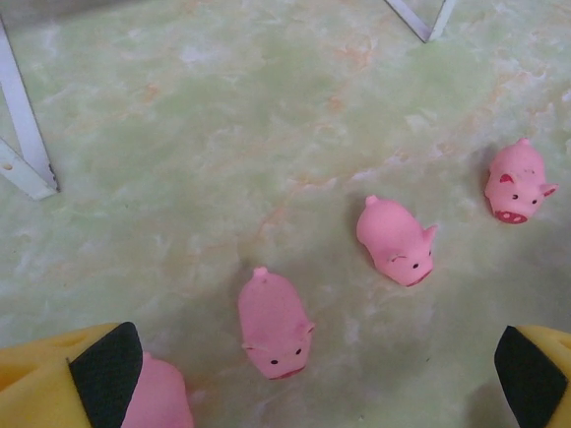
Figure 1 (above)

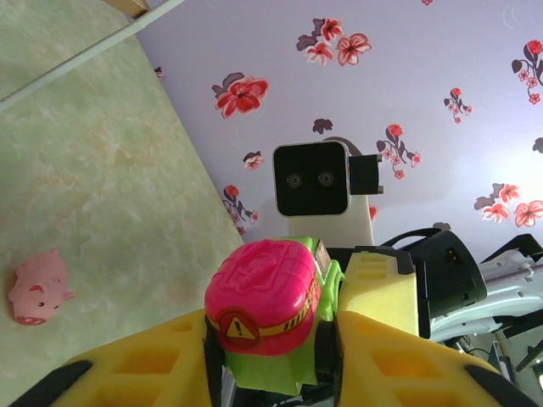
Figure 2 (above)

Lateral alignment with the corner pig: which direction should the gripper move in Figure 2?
Left.
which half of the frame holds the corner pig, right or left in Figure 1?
Right.
